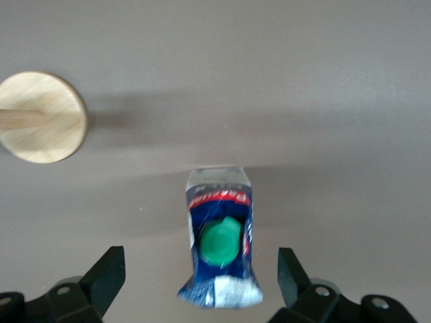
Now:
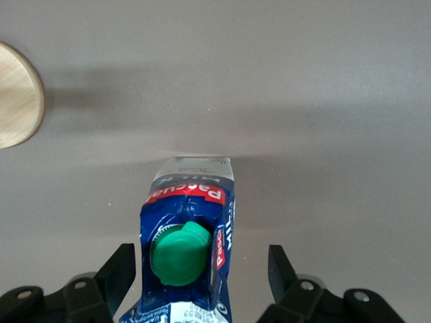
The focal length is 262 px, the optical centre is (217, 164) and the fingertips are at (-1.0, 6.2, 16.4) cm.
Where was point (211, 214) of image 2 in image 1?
[240, 213]
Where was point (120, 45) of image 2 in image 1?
[151, 75]
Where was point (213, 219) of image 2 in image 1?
[242, 216]
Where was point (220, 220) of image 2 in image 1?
[249, 217]
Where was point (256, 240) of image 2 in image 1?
[267, 239]
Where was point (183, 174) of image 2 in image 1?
[211, 183]
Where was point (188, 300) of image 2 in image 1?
[228, 274]
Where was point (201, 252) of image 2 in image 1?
[235, 240]
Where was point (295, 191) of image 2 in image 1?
[300, 194]
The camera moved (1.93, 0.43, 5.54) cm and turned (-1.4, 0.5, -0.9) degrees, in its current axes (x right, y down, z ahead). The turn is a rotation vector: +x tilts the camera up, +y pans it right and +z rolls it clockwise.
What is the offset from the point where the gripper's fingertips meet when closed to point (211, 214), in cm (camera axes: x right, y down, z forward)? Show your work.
Same point in image 1: (240, 213)
Lens distortion: small
Corrected for the turn = (240, 213) rotated by (1.4, -0.5, 0.9) degrees = (237, 207)
Parallax in x = 237 - 211 = 26 px
Pixels from centre = 237 - 217 = 20 px
Depth = (focal length · move right - pixels from centre · move ahead) / parallax = (262 · 1.93 - 20 · 5.54) / 26 = (505.66 - 110.8) / 26 = 394.86 / 26 = 15.2 cm
Right of the camera = (x - centre x) · depth / focal length = (211 - 217) · 15.2 / 262 = -0.3 cm
Down from the camera = (y - centre y) · depth / focal length = (214 - 164) · 15.2 / 262 = 2.9 cm
From the fingertips = (right, down, depth) - fingertips = (-0.3, 2.9, 15.2) - (-1.0, 6.2, 16.4) = (0.7, -3.3, -1.2) cm
Between the fingers? no
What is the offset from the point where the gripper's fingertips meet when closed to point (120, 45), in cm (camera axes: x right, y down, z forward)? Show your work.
Same point in image 1: (151, 75)
Lens distortion: small
Corrected for the turn = (151, 75) rotated by (1.4, -0.5, 0.9) degrees = (149, 67)
Parallax in x = 149 - 120 = 29 px
Pixels from centre = 149 - 217 = -68 px
Depth = (focal length · move right - pixels from centre · move ahead) / parallax = (262 · 1.93 - (-68) · 5.54) / 29 = (505.66 - (-376.72)) / 29 = 882.38 / 29 = 30.4 cm
Right of the camera ≈ -11.3 cm
Down from the camera ≈ -14.0 cm
From the fingertips = (right, down, depth) - fingertips = (-11.3, -14.0, 30.4) - (-1.0, 6.2, 16.4) = (-10.3, -20.2, 14.0) cm
Between the fingers? no
